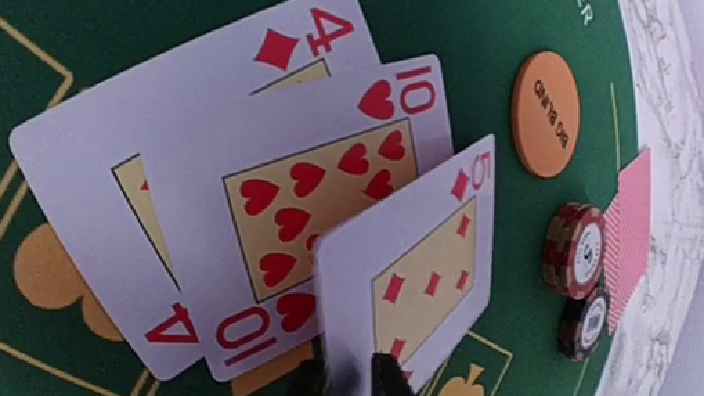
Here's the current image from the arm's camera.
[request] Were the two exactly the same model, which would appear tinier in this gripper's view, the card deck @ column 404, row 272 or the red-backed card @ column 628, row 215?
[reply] The red-backed card
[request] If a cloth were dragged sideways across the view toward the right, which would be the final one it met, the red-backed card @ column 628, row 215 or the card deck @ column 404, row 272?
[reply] The red-backed card
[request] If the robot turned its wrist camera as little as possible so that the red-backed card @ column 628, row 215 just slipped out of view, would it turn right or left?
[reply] Left
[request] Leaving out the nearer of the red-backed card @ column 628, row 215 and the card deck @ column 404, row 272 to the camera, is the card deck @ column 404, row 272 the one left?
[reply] No
